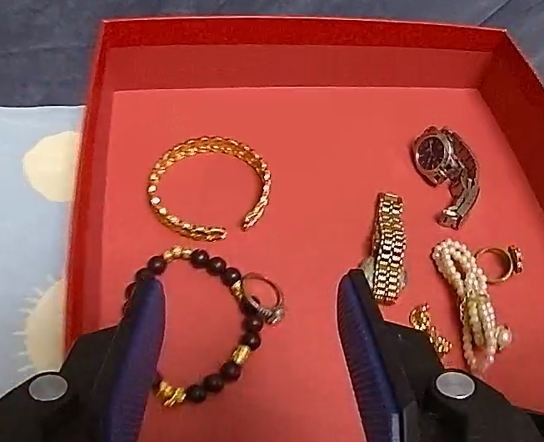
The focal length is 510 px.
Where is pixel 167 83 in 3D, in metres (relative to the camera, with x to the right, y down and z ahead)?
(-0.059, -0.076, 0.279)

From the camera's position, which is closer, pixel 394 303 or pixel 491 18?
pixel 394 303

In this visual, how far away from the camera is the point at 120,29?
0.802ft

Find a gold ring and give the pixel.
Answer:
(497, 264)

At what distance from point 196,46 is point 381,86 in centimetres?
11.6

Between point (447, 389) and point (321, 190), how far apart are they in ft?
0.597

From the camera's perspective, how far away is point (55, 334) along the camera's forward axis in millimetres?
198

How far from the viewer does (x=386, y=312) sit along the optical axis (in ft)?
0.732

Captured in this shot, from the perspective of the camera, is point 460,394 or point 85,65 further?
point 85,65

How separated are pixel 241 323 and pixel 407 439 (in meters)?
0.142

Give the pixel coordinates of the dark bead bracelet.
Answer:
(227, 327)

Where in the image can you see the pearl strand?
[472,302]

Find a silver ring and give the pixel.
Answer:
[264,298]

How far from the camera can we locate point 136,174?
24.7 centimetres

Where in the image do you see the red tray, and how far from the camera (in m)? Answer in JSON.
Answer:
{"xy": [540, 136], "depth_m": 0.261}

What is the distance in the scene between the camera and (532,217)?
10.31 inches

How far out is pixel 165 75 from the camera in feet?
0.898

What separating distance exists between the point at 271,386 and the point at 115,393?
0.126m

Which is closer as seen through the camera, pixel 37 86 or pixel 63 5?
pixel 63 5

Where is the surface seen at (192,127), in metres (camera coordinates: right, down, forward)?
(-0.042, -0.049, 0.269)

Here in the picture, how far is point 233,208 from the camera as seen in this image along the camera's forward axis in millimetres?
244

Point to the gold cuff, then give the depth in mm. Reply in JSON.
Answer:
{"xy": [210, 185], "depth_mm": 250}

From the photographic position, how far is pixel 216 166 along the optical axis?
0.841 feet
